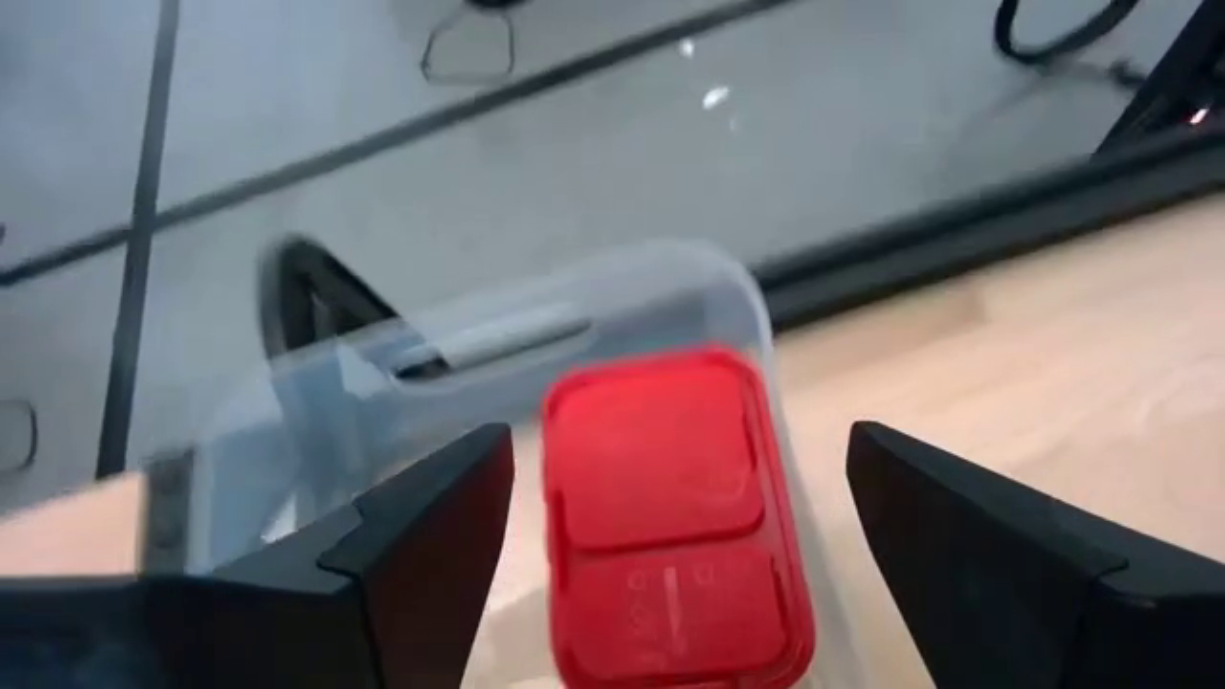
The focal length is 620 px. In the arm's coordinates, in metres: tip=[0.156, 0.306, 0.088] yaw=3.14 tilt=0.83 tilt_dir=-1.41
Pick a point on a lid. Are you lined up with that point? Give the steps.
Lid: pixel (678, 603)
Going straight down, the gripper lands at: (681, 478)
Error right in the picture ≈ -0.001 m
Error up in the picture ≈ -0.023 m
Picture right, in the arm's axes = (cos(yaw), sin(yaw)) = (cos(3.14), sin(3.14)) = (-1.000, 0.002)
Picture up, in the arm's axes = (-sin(yaw), cos(yaw)) = (-0.002, -1.000)
Move = error right × picture right + error up × picture up = -0.001 × (-1.000, 0.002) + (-0.023) × (-0.002, -1.000) = (0.001, 0.023) m
Target = tip + move = (0.156, 0.306) + (0.001, 0.023) = (0.157, 0.329) m
Distance to move = √(0.001² + 0.023²) = 0.023 m
Lined up (within 0.02 m)? 0.023 ≥ 0.02, so no
